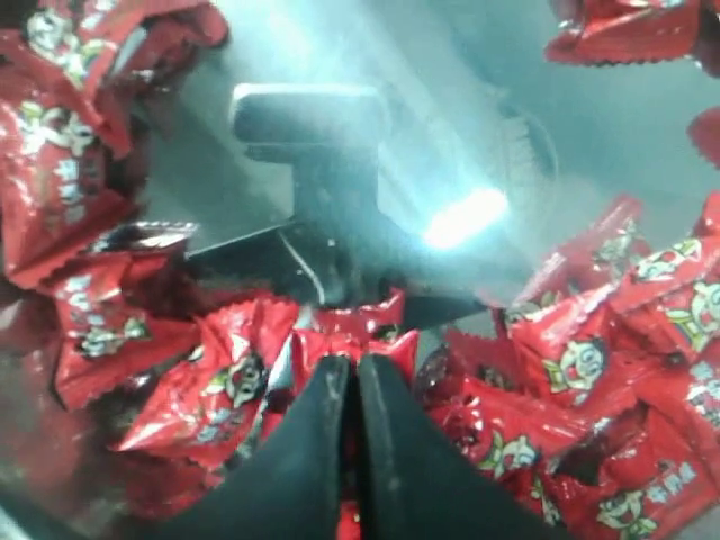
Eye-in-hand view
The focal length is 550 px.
Let me check the distance from the point at (223, 87) to the point at (641, 309).
Options: 7.2 inches | 4.0 inches
4.0 inches
depth of the point at (570, 72)
Options: 2.5 inches | 5.1 inches
5.1 inches
Between the point at (353, 358) and the point at (570, 72), what's the distance?
Options: 3.2 inches | 5.5 inches | 9.4 inches | 1.9 inches
3.2 inches
What's the distance between the point at (575, 411) and the point at (443, 212)?
Options: 8.1 inches | 4.2 inches | 2.1 inches
2.1 inches
Tell me how far into the scene the point at (641, 309) sits, measured from the camera.
Options: 1.2 inches | 0.6 inches | 2.3 inches | 4.6 inches
4.6 inches
What's the distance to the point at (443, 212) from the camera position?
Options: 10.0 inches | 18.6 inches | 34.8 inches | 5.3 inches
5.3 inches
What distance separates the point at (223, 87) from the camera?
Options: 4.9 inches | 10.4 inches | 15.0 inches | 7.2 inches
4.9 inches
